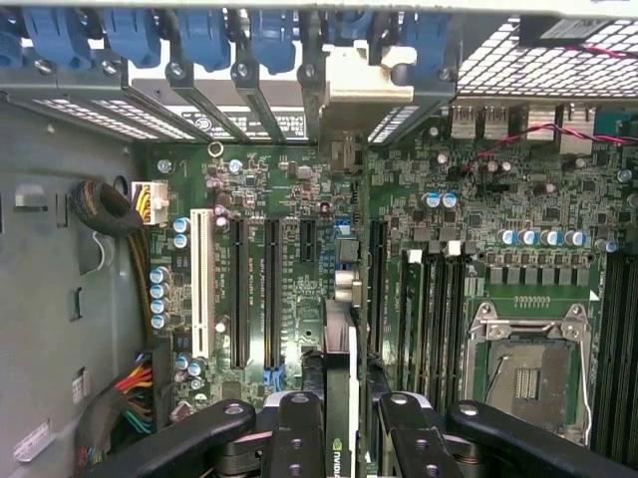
Does the photo show an open CPU socket?
Yep
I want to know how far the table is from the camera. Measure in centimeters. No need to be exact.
I don't see any table in this image.
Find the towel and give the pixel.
I don't see the towel anywhere in the frame.
How far is the spot at (460, 64) from where the picture was taken in centimeters? No need to be exact.
12 centimetres
